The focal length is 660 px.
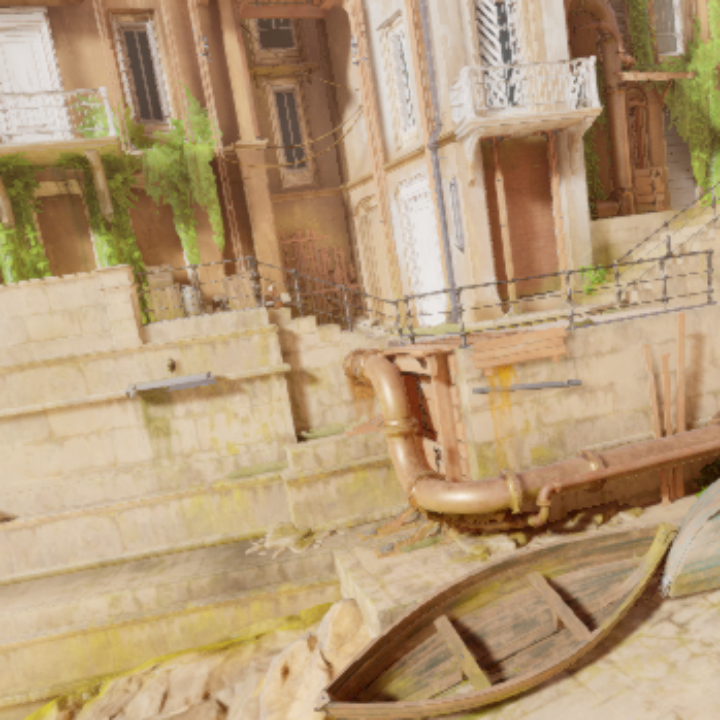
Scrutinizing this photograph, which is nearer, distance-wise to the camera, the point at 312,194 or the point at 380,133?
the point at 380,133

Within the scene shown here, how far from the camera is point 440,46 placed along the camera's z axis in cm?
1652

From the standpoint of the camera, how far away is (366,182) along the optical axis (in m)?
20.1

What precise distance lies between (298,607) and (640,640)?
5.87 m

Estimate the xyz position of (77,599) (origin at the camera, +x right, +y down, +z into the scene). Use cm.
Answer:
(-492, 423, 1144)

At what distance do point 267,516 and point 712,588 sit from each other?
27.0 feet

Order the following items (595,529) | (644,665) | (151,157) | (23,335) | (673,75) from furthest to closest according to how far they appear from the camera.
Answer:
(673,75) → (151,157) → (23,335) → (595,529) → (644,665)

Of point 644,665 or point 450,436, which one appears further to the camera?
point 450,436

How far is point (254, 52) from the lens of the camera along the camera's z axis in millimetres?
21048

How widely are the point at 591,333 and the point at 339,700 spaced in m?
7.10

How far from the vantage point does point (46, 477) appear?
13.2 meters

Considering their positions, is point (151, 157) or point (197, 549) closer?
point (197, 549)

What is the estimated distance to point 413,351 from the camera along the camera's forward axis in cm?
1115

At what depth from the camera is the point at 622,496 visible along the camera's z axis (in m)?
11.5

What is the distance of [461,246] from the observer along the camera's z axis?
1663 centimetres

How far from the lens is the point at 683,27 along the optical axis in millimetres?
21655

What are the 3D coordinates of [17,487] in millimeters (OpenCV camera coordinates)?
(-6708, 2574, 13128)

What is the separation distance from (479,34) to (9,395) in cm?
1365

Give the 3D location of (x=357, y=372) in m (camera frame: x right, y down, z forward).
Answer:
(-0.02, 0.29, 12.79)

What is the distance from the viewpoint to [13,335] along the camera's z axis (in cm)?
1310

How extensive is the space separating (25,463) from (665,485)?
12098 mm

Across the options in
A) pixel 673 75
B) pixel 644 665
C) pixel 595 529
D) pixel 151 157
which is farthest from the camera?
pixel 673 75

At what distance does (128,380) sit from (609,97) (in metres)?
15.5
